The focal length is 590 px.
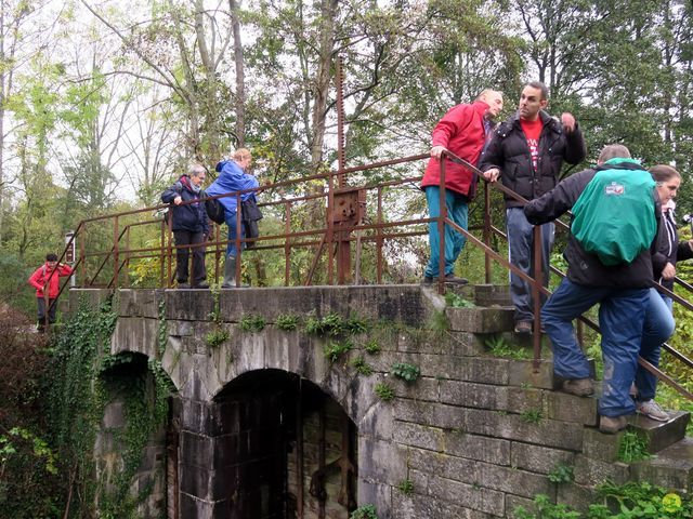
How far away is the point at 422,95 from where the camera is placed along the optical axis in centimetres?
1458

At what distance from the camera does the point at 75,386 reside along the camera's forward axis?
9242 mm

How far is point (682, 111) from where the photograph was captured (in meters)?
15.4

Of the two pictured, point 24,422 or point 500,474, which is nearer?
point 500,474

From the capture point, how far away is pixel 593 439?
11.7ft

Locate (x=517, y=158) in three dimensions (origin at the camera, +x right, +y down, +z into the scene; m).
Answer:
(1.27, -0.75, 4.40)

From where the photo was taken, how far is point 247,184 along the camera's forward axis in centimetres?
714

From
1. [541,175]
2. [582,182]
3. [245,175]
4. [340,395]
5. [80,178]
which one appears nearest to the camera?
[582,182]

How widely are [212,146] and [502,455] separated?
10.2 metres

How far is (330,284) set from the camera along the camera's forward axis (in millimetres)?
5719

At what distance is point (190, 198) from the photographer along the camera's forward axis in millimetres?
7773

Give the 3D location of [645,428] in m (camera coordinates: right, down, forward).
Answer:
(1.80, 1.02, 3.57)

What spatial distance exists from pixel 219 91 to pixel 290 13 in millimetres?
2332

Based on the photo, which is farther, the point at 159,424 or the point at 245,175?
the point at 159,424

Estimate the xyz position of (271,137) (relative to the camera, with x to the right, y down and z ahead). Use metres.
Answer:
(-1.67, -2.71, 13.20)

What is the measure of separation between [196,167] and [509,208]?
4.79 metres

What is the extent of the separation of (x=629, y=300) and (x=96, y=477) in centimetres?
842

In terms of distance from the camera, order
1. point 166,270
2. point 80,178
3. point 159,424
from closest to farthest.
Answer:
point 159,424 → point 166,270 → point 80,178

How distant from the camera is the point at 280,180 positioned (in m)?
13.1

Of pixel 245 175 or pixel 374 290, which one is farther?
pixel 245 175

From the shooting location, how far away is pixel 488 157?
449 cm

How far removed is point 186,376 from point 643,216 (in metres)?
5.53

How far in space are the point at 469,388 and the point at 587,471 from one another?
932 millimetres
